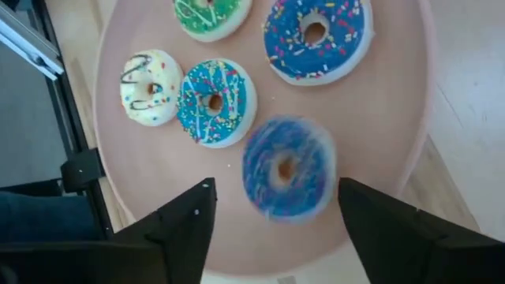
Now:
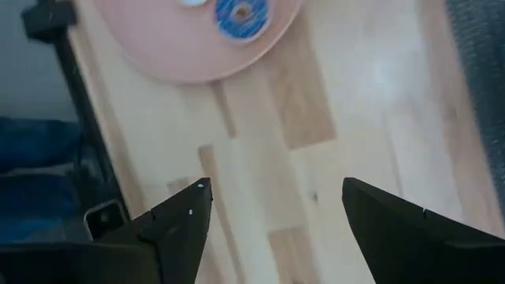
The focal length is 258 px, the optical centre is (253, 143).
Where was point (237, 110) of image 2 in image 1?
out of view
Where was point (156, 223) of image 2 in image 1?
on the gripper
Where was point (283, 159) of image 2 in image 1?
out of view
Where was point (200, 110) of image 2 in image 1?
out of view
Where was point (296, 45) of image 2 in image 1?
[423, 204]
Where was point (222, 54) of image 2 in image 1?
[280, 228]
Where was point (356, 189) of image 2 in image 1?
on the gripper
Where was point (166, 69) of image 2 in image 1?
hidden
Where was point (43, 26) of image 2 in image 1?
[73, 182]
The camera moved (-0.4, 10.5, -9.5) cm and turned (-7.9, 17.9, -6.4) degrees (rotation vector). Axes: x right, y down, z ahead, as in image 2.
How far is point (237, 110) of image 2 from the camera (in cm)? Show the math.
Match in image 1: out of view, so can't triangulate
Depth ≈ 24.6 cm
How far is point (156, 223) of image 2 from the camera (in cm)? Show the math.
Match in image 1: it moves with the camera, so can't triangulate
Depth ≈ 6.7 cm
